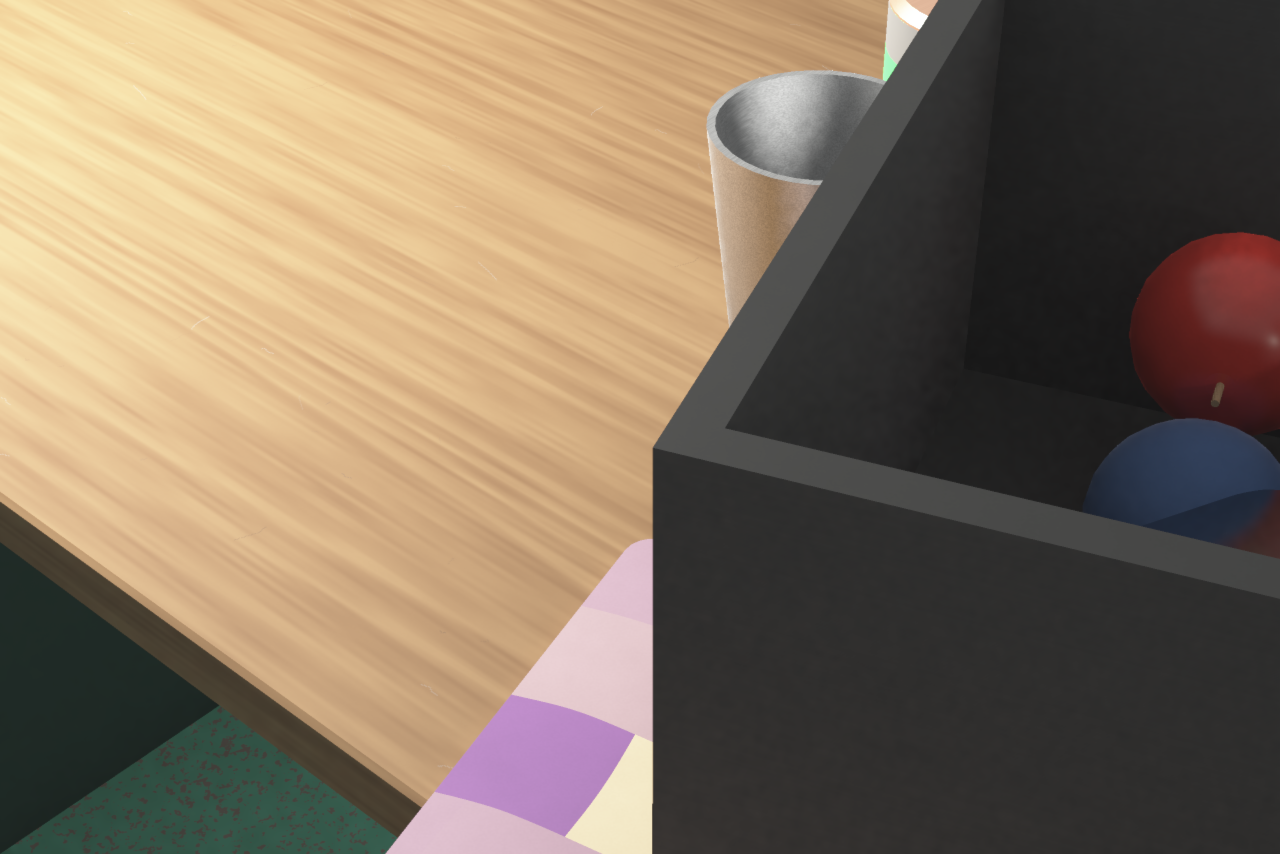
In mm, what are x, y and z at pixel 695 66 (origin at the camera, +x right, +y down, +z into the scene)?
(26, -171, 980)

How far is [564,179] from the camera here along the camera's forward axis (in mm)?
897

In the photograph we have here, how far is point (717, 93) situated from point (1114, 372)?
0.283 metres

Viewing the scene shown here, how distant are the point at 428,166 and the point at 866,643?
48.4cm

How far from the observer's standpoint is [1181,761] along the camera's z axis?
0.459 meters

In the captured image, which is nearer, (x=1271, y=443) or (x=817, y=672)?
(x=817, y=672)

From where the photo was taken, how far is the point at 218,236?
2.824 ft

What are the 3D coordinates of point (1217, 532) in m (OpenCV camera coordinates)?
(0.159, 0.029, 0.568)

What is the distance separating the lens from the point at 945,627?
462mm

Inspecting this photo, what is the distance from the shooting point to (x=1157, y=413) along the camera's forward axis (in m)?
0.751

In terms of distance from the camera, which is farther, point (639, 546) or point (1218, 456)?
point (639, 546)

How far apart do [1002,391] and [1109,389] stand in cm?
3.9

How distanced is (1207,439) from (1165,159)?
0.372 ft

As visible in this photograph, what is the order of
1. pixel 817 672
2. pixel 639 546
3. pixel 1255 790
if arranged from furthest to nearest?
1. pixel 639 546
2. pixel 817 672
3. pixel 1255 790

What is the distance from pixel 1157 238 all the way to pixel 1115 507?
125 millimetres

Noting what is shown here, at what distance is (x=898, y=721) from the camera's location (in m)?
0.485

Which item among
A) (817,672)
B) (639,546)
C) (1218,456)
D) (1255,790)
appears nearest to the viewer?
(1255,790)

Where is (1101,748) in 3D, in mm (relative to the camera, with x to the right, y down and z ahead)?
(104, 72, 466)

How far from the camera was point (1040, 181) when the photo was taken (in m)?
0.717

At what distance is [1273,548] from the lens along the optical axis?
0.530 m

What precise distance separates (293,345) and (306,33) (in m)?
0.267

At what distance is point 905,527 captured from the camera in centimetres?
45.0
